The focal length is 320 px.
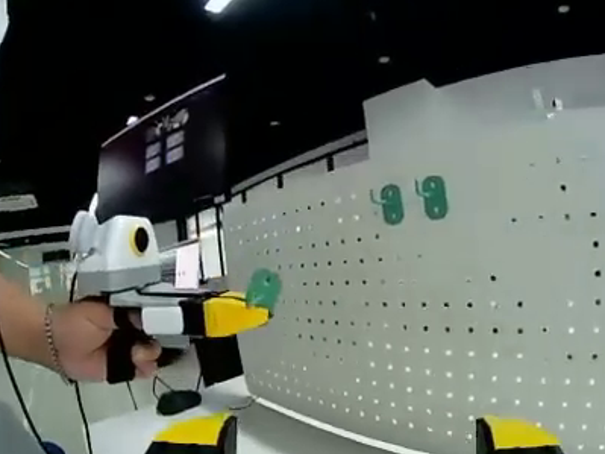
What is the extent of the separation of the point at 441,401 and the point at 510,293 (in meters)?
0.146

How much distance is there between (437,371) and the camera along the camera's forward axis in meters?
0.298

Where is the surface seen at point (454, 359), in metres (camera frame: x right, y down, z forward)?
(0.156, 0.135, 0.285)

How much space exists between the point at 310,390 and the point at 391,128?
2960 mm

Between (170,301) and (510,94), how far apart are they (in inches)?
116.36

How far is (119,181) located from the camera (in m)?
0.931

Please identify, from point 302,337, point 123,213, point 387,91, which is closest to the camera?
point 302,337

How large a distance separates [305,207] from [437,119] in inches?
107.64

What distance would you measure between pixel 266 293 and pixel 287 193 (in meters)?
0.255

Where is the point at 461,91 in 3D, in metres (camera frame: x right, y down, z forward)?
(1.401, -1.304, 2.525)

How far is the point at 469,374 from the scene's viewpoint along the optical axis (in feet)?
0.891

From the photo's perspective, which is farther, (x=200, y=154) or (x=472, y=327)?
(x=200, y=154)

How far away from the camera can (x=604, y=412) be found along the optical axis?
0.518 ft

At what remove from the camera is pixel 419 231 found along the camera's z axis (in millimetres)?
319

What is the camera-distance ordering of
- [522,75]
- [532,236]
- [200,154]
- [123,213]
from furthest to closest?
[522,75] > [123,213] > [200,154] > [532,236]

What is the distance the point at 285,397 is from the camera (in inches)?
19.35

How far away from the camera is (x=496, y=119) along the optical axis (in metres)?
2.299

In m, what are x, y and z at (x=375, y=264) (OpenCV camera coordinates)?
(0.083, 0.043, 0.360)

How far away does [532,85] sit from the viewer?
6.612 ft

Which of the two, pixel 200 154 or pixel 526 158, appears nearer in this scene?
pixel 526 158

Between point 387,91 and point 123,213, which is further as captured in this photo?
point 387,91

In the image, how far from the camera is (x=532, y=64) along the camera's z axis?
1.997 metres

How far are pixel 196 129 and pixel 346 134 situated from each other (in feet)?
10.593
